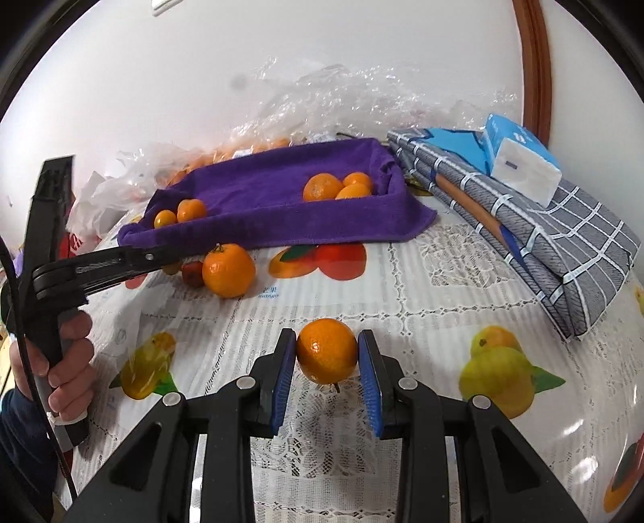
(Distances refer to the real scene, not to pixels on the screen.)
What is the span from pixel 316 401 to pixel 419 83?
540 millimetres

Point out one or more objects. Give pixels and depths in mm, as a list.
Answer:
- tissue pack (519,161): 188 mm
- small red fruit (193,274): 195 mm

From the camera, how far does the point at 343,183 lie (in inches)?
9.68

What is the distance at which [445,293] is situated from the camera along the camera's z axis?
16.1 cm

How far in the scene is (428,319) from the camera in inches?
5.87

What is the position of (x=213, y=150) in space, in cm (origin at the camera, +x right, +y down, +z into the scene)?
(-26.4, -28.7, 47.9)

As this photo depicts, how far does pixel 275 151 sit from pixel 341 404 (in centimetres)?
37.4

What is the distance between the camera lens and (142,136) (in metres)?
0.456

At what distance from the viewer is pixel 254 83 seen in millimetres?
392

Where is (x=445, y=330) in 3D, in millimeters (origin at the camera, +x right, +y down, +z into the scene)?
(75, 36, 141)

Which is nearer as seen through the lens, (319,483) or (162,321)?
(319,483)

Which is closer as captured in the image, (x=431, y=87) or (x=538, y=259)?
(x=538, y=259)

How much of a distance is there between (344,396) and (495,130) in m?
0.333

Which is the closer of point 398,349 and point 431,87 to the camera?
point 398,349

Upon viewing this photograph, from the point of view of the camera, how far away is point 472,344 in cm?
13.0

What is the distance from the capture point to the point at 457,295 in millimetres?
157

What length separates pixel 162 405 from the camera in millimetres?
55

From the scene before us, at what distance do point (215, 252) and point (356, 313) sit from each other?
0.374 feet
